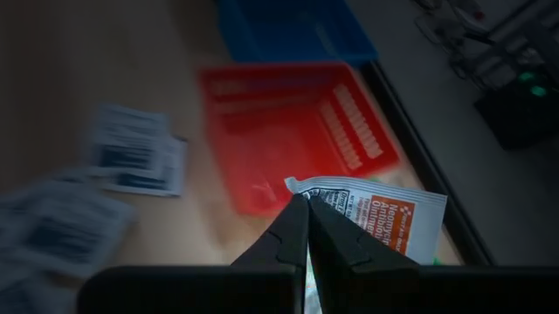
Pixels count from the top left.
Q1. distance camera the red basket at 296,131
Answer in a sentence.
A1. From the lens, the red basket at 296,131 is about 28.3 centimeters away.

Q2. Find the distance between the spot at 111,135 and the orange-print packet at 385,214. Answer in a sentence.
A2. The distance of the spot at 111,135 from the orange-print packet at 385,214 is about 19.2 centimeters.

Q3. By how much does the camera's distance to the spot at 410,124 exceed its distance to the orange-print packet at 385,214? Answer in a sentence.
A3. The spot at 410,124 sits deeper in the scene than the orange-print packet at 385,214, by 21.2 centimeters.

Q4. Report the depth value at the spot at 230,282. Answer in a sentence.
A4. The estimated depth of the spot at 230,282 from the camera is 3.6 centimeters.

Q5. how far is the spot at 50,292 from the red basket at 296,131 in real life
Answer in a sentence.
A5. The segment joining the red basket at 296,131 and the spot at 50,292 has a length of 21.6 centimeters.

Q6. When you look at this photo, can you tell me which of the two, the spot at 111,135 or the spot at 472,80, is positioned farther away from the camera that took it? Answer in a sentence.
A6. From the camera's viewpoint, the farther of the spot at 111,135 and the spot at 472,80 is the spot at 472,80.

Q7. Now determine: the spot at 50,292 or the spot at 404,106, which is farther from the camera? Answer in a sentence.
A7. Of the two, the spot at 50,292 and the spot at 404,106, the farther is the spot at 404,106.

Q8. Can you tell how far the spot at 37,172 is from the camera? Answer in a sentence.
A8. The spot at 37,172 appears at a camera distance of 18.0 centimeters.

